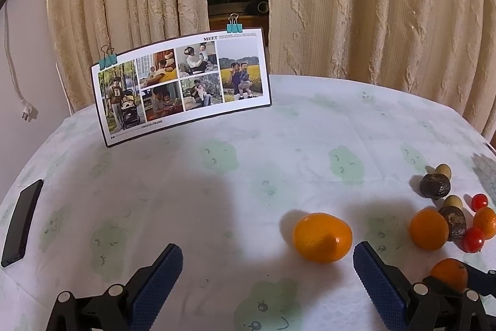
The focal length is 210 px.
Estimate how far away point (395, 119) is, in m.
0.340
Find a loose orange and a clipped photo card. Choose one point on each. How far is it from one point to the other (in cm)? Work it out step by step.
Loose orange: pixel (322, 238), depth ≈ 13.8 cm
Clipped photo card: pixel (183, 83), depth ≈ 28.7 cm
Offset across the image ≈ 25.5 cm
Depth offset = 28.7 - 13.8 = 14.9 cm
Distance = √(offset across the image² + depth offset²) = √(25.5² + 14.9²) = 29.5 cm
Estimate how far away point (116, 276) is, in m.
0.135
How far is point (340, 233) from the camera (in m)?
0.139
